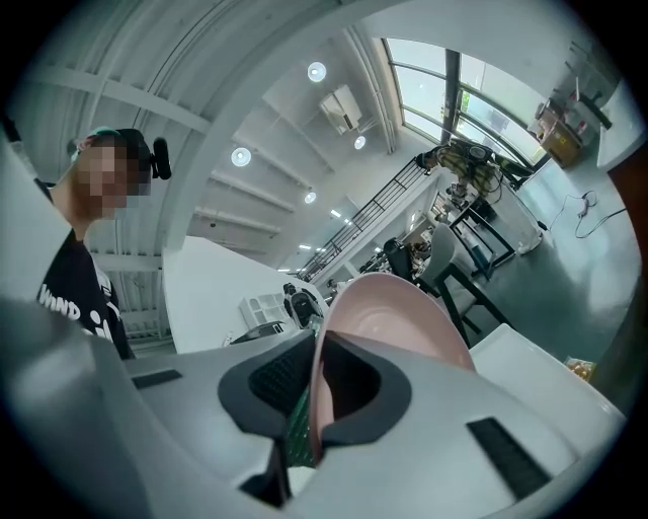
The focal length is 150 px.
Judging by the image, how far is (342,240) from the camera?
6.295 metres

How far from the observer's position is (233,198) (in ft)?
15.265

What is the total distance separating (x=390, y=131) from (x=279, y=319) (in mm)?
6723

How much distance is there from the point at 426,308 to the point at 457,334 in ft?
0.195

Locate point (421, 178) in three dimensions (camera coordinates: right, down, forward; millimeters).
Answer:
(3610, -2777, 4659)

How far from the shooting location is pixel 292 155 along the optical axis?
4.667 m

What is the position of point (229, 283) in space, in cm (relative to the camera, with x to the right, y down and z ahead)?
(-170.2, 51.6, 250.8)

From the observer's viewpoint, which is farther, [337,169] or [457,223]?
[337,169]

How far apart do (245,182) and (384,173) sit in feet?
17.061

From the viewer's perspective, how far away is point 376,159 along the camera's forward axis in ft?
17.884

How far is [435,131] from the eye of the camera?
126.12 inches

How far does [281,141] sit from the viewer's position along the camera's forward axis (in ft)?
13.474

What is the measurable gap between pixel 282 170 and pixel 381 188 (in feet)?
12.496

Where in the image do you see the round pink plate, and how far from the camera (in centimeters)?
(395,314), 15.6 centimeters

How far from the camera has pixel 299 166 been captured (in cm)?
515.4

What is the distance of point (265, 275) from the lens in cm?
350.6

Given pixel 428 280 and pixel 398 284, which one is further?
pixel 428 280
